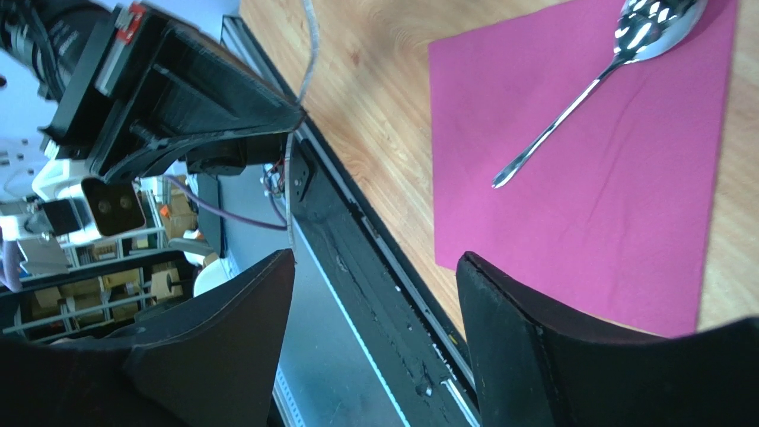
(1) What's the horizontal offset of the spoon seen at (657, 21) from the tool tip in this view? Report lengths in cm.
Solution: Should be 14.1 centimetres to the right.
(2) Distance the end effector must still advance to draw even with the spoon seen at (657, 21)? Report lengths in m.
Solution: It's 0.112 metres.
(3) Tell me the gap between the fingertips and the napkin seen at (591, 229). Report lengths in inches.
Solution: The fingertips are 6.9 inches from the napkin seen at (591, 229).
